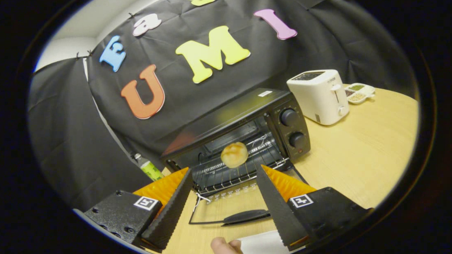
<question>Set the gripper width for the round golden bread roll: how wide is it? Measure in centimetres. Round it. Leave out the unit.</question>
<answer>6</answer>
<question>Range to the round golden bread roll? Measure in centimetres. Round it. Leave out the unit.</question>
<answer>29</answer>
